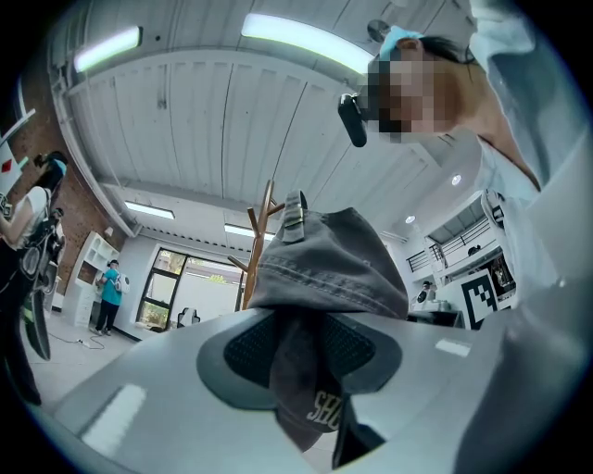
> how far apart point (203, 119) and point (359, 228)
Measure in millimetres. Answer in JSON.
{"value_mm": 1974}
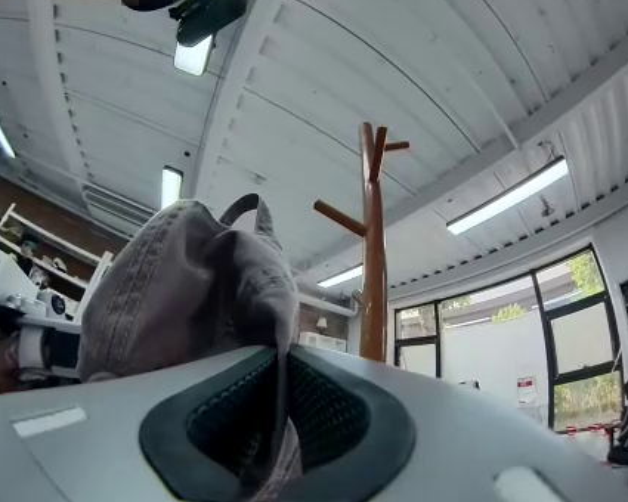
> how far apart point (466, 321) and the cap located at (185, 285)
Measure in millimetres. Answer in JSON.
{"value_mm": 4260}
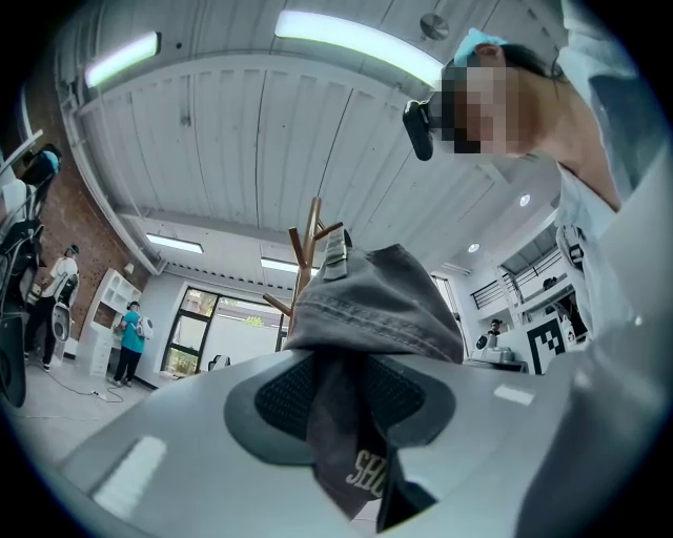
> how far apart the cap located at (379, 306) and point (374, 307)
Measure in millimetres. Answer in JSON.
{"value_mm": 3}
